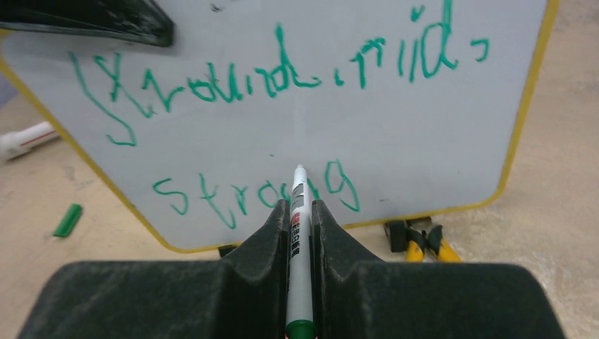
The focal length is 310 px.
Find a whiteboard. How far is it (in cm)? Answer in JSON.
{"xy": [373, 90], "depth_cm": 18.4}
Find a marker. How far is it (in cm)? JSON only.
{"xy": [296, 306], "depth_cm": 8.8}
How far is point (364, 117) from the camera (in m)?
0.198
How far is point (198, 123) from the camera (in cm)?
20.2
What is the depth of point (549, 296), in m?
0.032
